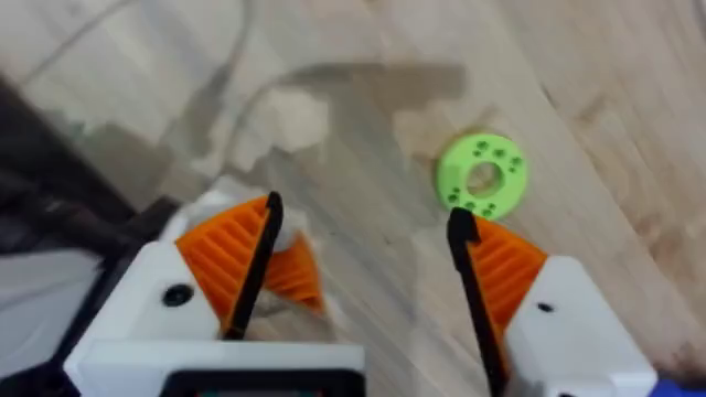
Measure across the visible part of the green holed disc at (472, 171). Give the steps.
True size ≈ 9.0 cm
Opposite edges: (438, 162), (525, 185)
Size in pixels = √((525 - 438)² + (185 - 162)²) = 90 px
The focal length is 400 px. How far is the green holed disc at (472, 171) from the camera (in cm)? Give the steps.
Depth = focal length · true size / size in pixels = 400 · 9.0 / 90 = 40.0 cm
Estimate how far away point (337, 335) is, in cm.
44.4
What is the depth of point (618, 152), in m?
0.411
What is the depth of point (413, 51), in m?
0.371
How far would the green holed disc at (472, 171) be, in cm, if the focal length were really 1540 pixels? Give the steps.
Depth = focal length · true size / size in pixels = 1540 · 9.0 / 90 = 154.0 cm
